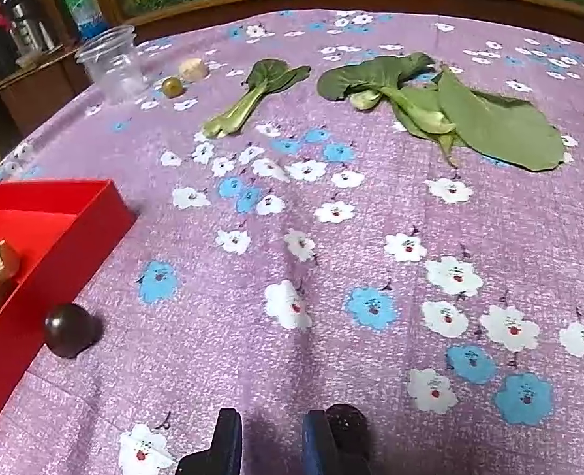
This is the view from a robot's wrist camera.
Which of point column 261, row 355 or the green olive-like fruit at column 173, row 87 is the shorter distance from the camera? point column 261, row 355
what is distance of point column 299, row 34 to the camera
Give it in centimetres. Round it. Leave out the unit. 51
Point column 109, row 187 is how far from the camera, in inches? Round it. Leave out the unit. 9
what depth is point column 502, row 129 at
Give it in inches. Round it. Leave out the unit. 10
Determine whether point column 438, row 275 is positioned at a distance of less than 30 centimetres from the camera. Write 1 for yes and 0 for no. 1
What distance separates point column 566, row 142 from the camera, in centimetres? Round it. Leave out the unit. 25
